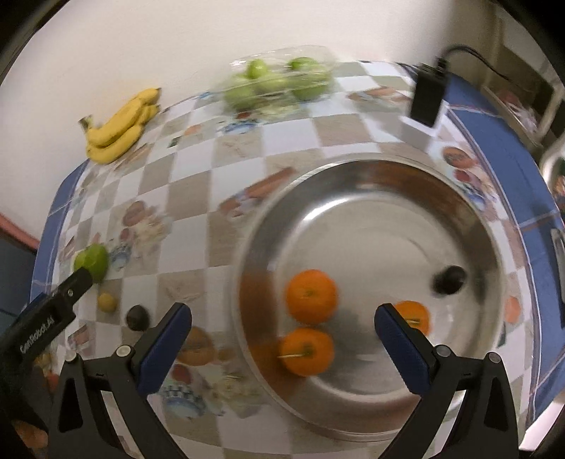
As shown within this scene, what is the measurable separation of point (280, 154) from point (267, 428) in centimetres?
28.0

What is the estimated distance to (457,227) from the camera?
0.154 metres

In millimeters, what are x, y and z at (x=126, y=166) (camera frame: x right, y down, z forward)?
(-288, -142, 310)

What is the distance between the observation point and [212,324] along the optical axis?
0.182m

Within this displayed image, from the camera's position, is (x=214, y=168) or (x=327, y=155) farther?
(x=214, y=168)

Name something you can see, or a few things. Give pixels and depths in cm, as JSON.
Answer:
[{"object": "steel bowl", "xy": [462, 199], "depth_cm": 14.4}, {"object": "white block", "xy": [419, 134], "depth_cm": 19.0}]

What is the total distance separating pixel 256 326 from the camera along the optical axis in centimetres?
15.6

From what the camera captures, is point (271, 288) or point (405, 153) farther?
point (405, 153)

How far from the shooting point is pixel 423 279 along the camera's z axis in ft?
0.519

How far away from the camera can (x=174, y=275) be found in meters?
0.208

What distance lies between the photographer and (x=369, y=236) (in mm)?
182

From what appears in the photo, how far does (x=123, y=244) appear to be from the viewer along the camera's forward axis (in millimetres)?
241

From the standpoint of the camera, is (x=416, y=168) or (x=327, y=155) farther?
(x=327, y=155)

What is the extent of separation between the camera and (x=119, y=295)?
21.5cm

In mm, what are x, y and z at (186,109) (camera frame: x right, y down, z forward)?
(-187, -262, 338)

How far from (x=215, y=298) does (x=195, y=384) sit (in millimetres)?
89

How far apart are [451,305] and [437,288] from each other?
0.022 m

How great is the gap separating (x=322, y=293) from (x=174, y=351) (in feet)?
0.324
